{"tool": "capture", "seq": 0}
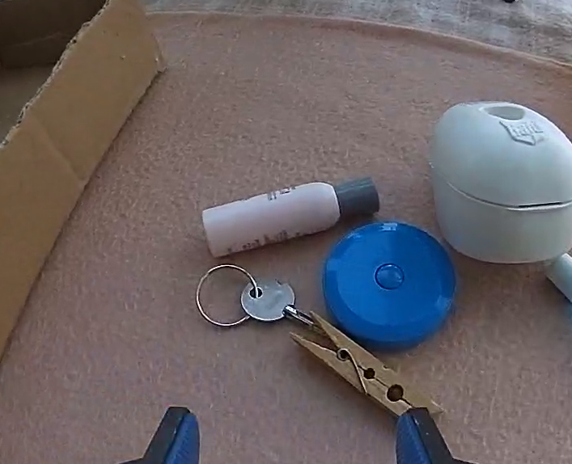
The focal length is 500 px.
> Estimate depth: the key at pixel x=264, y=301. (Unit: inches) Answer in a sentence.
From where the picture was taken, the key at pixel x=264, y=301 is about 7.6 inches away.
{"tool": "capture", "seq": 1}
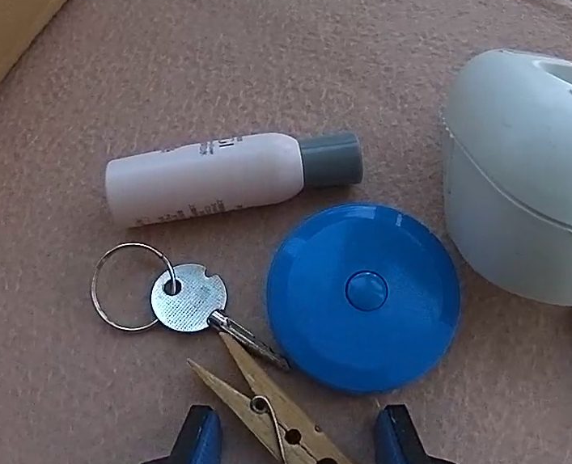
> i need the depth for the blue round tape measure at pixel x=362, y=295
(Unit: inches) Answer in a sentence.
The blue round tape measure at pixel x=362, y=295 has a depth from the camera of 4.7 inches.
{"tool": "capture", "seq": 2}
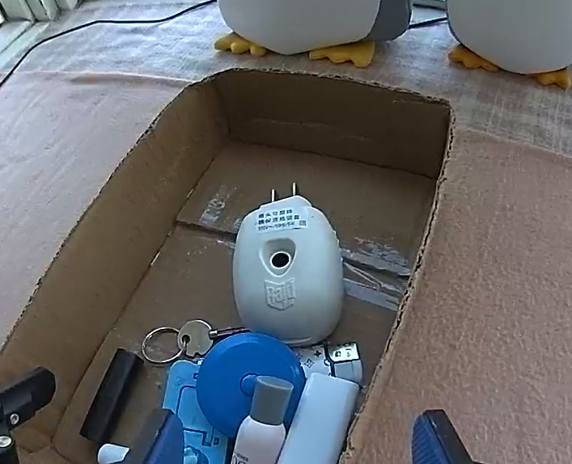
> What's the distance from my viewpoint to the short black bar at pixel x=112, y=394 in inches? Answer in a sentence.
The short black bar at pixel x=112, y=394 lies at roughly 9.2 inches from the camera.
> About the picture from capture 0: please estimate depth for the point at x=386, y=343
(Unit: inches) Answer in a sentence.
The camera is separated from the point at x=386, y=343 by 6.7 inches.
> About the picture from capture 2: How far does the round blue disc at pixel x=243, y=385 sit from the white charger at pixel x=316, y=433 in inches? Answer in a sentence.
The straight-line distance between the white charger at pixel x=316, y=433 and the round blue disc at pixel x=243, y=385 is 1.6 inches.
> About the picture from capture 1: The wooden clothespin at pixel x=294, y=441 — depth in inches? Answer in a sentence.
Looking through the camera, the wooden clothespin at pixel x=294, y=441 is about 4.5 inches away.
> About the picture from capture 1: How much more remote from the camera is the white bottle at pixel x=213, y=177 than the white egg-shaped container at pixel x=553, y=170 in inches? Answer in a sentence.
Seen from the camera, the white bottle at pixel x=213, y=177 lies further off than the white egg-shaped container at pixel x=553, y=170 by about 1.7 inches.
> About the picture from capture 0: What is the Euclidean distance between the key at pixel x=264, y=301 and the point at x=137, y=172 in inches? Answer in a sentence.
The estimated distance from the point at x=137, y=172 to the key at pixel x=264, y=301 is 4.1 inches.
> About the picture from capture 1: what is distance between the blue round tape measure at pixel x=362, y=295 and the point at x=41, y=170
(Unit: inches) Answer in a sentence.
Going straight from the blue round tape measure at pixel x=362, y=295 to the point at x=41, y=170 covers 4.5 inches.
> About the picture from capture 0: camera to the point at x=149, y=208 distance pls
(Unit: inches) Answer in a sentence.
Measured from the camera, the point at x=149, y=208 is 9.1 inches away.
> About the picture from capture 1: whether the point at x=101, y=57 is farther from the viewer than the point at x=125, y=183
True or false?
true
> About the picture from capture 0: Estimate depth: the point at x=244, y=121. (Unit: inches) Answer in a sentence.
The distance from the camera to the point at x=244, y=121 is 9.9 inches.
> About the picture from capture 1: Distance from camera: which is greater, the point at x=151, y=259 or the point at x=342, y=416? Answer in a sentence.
Looking at the point at x=151, y=259 and the point at x=342, y=416, the one further back is the point at x=151, y=259.
